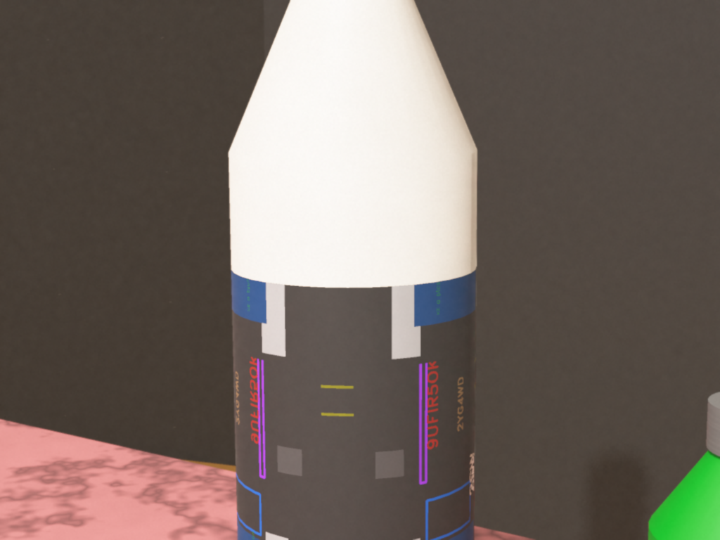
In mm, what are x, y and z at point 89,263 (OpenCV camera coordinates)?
(-696, -17, 3240)

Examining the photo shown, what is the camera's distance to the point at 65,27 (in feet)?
10.366

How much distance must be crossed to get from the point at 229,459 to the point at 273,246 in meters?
2.880

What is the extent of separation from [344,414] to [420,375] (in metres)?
0.025

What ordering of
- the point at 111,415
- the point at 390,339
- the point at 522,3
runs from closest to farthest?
the point at 390,339, the point at 522,3, the point at 111,415

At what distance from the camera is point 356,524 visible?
0.366m

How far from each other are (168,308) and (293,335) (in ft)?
9.370

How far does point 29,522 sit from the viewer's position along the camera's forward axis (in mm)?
594

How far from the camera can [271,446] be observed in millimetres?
372

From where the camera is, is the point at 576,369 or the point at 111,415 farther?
the point at 111,415

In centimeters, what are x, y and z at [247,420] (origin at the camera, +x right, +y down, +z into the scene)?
(-3.4, 4.5, 38.0)

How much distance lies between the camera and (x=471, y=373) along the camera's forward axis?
385 mm

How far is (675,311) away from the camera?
0.830 m

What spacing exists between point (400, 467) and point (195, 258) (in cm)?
279.6

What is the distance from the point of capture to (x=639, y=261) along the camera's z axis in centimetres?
84.0

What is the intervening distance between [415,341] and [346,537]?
0.061 m

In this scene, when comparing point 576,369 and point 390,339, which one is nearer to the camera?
point 390,339

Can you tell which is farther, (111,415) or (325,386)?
(111,415)

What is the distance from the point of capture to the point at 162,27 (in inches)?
120.65

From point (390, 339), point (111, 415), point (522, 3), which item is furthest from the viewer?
point (111, 415)

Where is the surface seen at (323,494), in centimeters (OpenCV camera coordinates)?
(-1.1, 6.5, 36.6)

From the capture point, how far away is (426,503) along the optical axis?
1.221 feet

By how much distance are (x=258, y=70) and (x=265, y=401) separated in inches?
105.49
